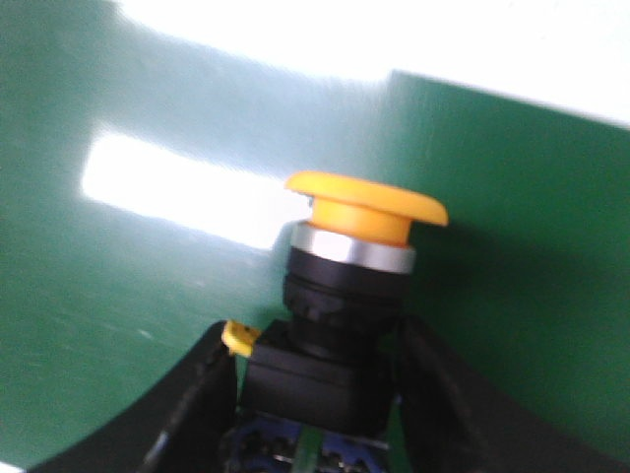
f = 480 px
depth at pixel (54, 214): 15.5 cm.
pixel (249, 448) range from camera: 6.6 cm.
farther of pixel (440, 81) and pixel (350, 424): Pixel (440, 81).
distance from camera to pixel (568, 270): 14.6 cm.
